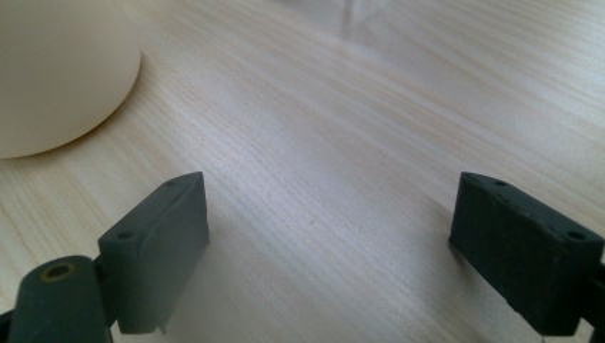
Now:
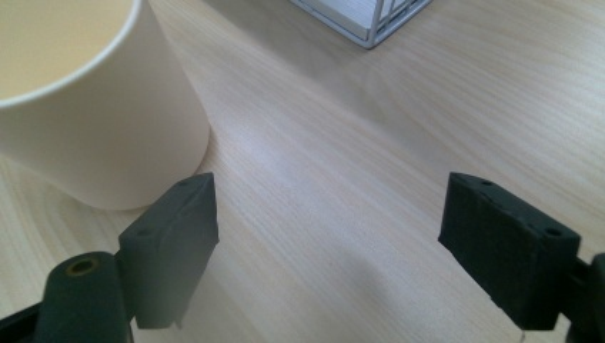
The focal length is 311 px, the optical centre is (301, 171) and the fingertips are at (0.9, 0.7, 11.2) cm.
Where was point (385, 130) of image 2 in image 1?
[380, 54]
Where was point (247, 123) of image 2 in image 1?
[196, 52]
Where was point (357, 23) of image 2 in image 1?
out of view
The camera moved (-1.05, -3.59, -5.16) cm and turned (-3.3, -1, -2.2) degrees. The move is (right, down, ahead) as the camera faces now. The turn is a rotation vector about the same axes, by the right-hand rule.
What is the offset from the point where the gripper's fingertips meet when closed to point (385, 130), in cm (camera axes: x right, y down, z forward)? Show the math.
Same point in image 1: (380, 54)
Lens distortion: small
Corrected for the turn = (380, 54) rotated by (3.3, 1, 2.2) degrees = (393, 36)
Parallax in y = 36 − 130 = -94 px
Pixels from centre = 36 − 171 = -135 px
Depth = (focal length × move down − pixels from centre × move ahead) ÷ parallax = (311 × (-3.59) − (-135) × (-5.16)) ÷ (-94) = (-1116.49 − 696.6) ÷ (-94) = -1813.09 ÷ (-94) = 19.3 cm
Right of the camera = (x − centre x) × depth ÷ focal length = (385 − 301) × 19.3 ÷ 311 = 5.2 cm
Down from the camera = (y − centre y) × depth ÷ focal length = (130 − 171) × 19.3 ÷ 311 = -2.5 cm
From the fingertips = (right, down, depth) − fingertips = (5.2, -2.5, 19.3) − (0.9, 0.7, 11.2) = (4.3, -3.2, 8.1) cm
Is that point where the fingertips would close? no
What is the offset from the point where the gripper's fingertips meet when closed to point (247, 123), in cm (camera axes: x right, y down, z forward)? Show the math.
Same point in image 1: (196, 52)
Lens distortion: small
Corrected for the turn = (196, 52) rotated by (3.3, 1, 2.2) degrees = (205, 28)
Parallax in y = 28 − 123 = -95 px
Pixels from centre = 28 − 171 = -143 px
Depth = (focal length × move down − pixels from centre × move ahead) ÷ parallax = (311 × (-3.59) − (-143) × (-5.16)) ÷ (-95) = (-1116.49 − 737.88) ÷ (-95) = -1854.37 ÷ (-95) = 19.5 cm
Right of the camera = (x − centre x) × depth ÷ focal length = (247 − 301) × 19.5 ÷ 311 = -3.4 cm
Down from the camera = (y − centre y) × depth ÷ focal length = (123 − 171) × 19.5 ÷ 311 = -3.0 cm
From the fingertips = (right, down, depth) − fingertips = (-3.4, -3.0, 19.5) − (0.9, 0.7, 11.2) = (-4.3, -3.7, 8.3) cm
Is that point where the fingertips would close? no
